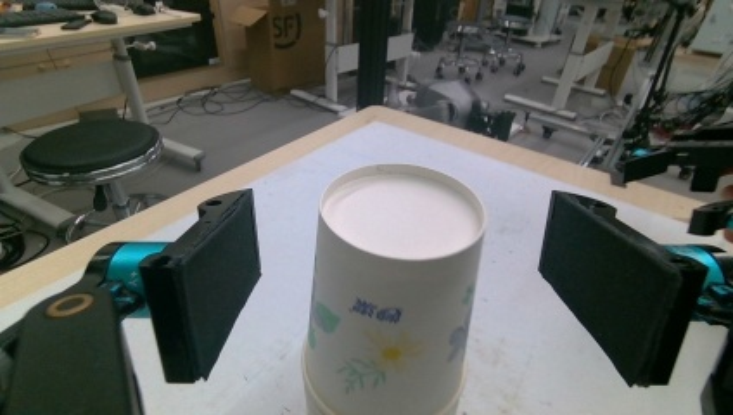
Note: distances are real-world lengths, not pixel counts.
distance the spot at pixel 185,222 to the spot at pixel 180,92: 2.425 m
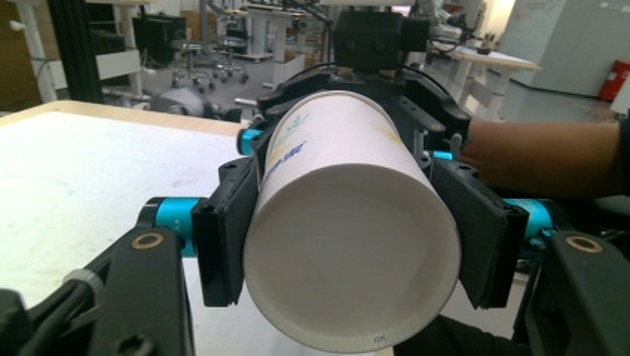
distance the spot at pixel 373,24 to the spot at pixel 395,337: 0.172 m
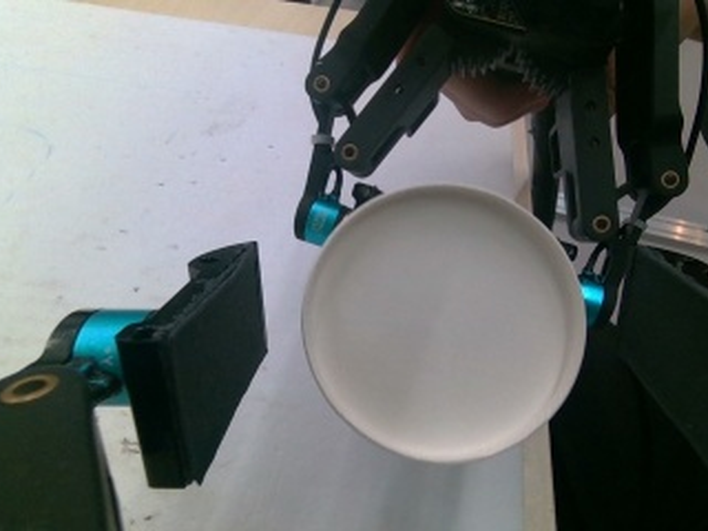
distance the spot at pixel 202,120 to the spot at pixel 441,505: 0.300 m
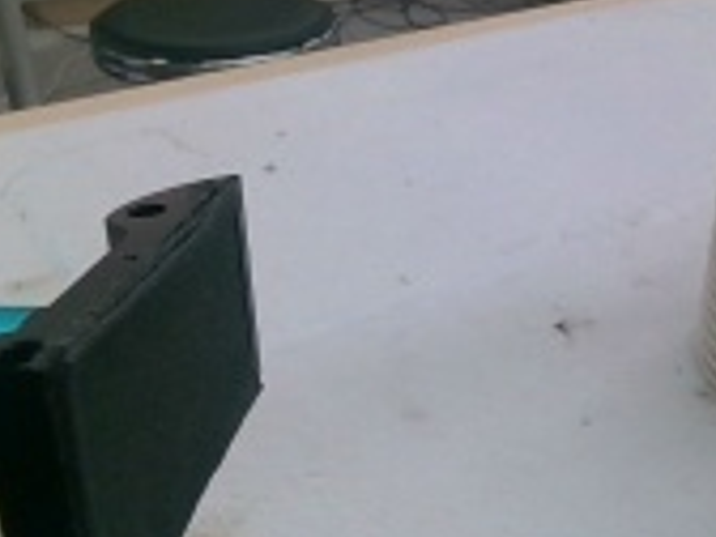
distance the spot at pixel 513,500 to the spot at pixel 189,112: 0.274 m
